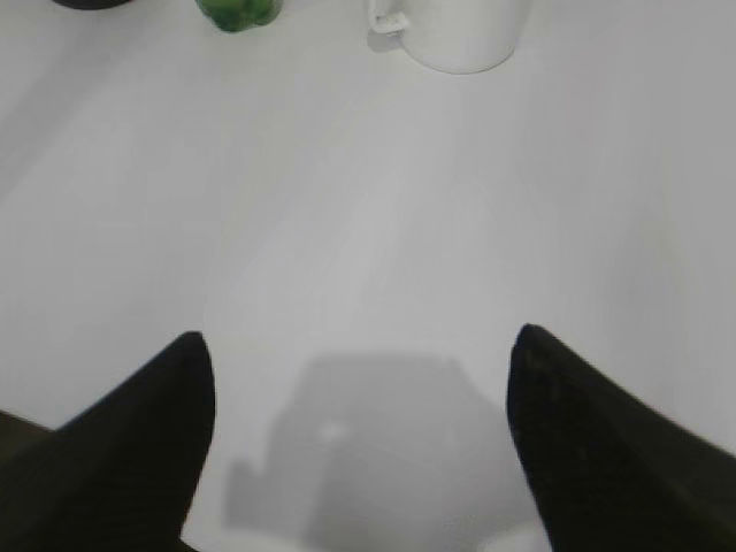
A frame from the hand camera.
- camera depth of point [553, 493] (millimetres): 100
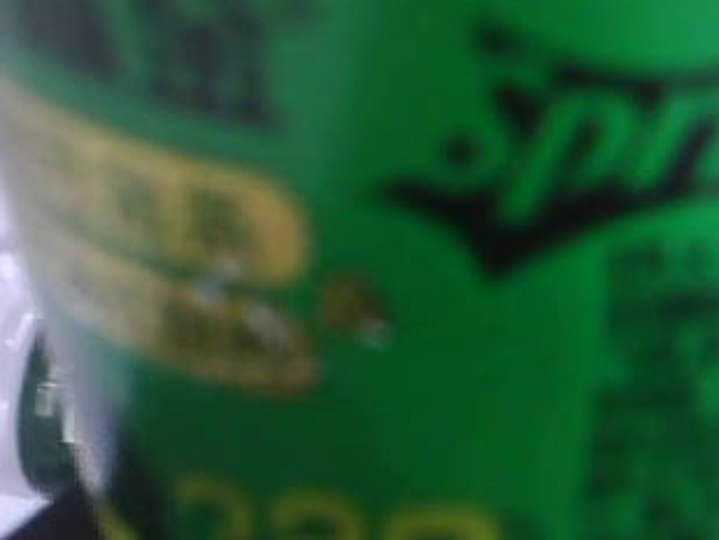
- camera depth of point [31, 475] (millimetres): 253
